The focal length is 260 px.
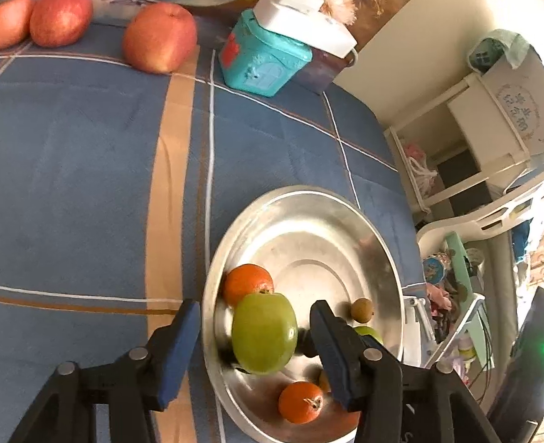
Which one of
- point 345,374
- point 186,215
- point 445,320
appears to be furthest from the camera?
point 445,320

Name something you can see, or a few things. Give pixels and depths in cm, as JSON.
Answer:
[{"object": "green fruit", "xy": [264, 333], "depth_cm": 13.1}, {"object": "teal box", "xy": [262, 56], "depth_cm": 23.1}]

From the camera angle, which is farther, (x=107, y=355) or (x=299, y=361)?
(x=299, y=361)

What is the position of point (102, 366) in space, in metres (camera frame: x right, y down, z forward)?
(-0.056, 0.048, 0.061)

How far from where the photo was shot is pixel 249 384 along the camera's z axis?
16.3cm

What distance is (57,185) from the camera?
0.130 meters

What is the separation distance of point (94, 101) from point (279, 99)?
0.745 feet

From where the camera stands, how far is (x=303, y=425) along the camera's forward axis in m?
0.163

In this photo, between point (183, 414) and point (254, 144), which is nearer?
point (183, 414)

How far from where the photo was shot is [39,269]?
0.357ft

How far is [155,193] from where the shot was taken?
0.172 metres

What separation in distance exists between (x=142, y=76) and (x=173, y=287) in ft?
0.669

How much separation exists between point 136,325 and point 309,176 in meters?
0.223

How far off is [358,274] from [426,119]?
50.9cm

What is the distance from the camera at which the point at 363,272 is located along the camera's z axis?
0.276 m

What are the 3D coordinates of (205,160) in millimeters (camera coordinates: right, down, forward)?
(-55, -51, 202)

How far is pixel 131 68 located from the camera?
7.71 inches

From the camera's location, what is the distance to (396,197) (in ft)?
1.364
